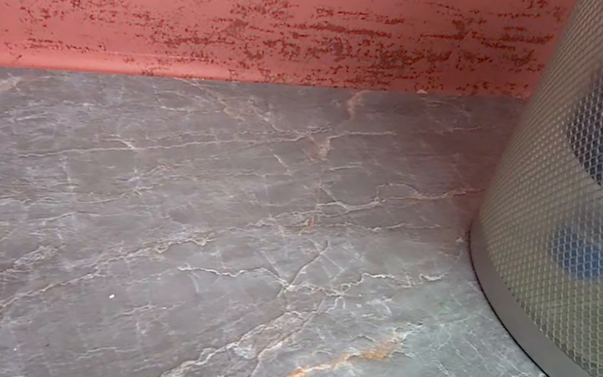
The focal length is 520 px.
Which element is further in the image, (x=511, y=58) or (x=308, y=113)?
(x=511, y=58)

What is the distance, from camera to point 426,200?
363 millimetres

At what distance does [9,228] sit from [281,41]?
0.276 metres

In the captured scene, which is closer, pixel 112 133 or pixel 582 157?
pixel 582 157

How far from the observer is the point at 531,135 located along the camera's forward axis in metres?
0.284

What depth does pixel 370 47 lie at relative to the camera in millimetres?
481

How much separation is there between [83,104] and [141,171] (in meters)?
0.081

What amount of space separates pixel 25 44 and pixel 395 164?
0.991 feet

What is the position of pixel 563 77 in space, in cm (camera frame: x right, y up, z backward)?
(11.7, 4.6, -26.4)

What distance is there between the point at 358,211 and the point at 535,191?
3.96 inches

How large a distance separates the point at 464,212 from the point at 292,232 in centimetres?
12.5

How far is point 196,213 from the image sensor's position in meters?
0.301

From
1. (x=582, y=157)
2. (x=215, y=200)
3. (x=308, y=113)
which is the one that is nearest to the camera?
(x=582, y=157)

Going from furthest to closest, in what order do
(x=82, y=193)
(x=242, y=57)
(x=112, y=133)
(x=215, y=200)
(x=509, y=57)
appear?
(x=509, y=57), (x=242, y=57), (x=112, y=133), (x=215, y=200), (x=82, y=193)

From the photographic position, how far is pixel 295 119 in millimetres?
405

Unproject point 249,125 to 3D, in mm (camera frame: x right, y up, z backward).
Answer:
(-41, 42, -386)

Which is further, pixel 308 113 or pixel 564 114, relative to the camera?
pixel 308 113

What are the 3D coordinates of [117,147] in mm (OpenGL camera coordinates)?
(-122, 24, -330)

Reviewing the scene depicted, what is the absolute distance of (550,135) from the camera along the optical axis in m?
0.266

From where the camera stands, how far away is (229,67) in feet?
1.501

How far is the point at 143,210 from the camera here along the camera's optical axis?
0.292 metres

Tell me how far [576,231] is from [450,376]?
8.3 centimetres

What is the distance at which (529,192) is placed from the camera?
0.279 metres
